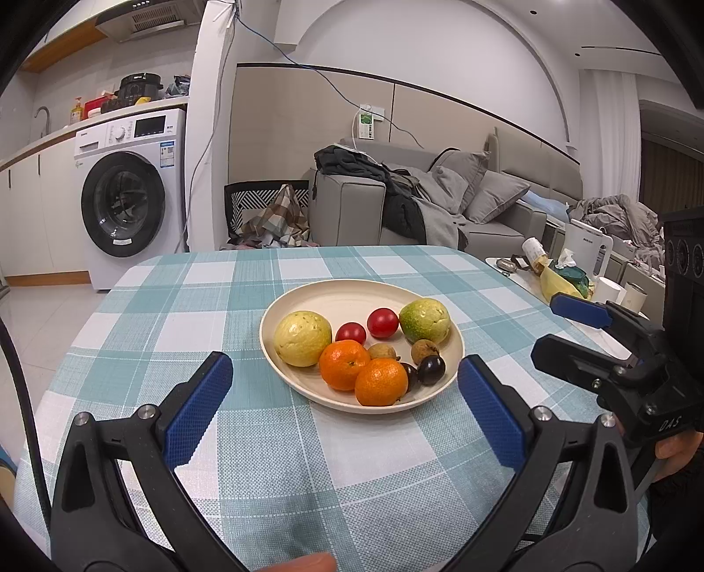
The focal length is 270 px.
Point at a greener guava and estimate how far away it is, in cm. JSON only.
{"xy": [425, 320], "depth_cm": 26.4}
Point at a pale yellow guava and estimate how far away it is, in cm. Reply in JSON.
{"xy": [302, 338], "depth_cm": 22.6}
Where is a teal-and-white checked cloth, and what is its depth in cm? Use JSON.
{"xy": [282, 445], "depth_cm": 16.2}
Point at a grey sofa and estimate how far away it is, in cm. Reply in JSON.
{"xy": [352, 207], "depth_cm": 119.4}
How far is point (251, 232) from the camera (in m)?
1.889
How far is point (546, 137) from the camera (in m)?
2.274
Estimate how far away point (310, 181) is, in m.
1.828
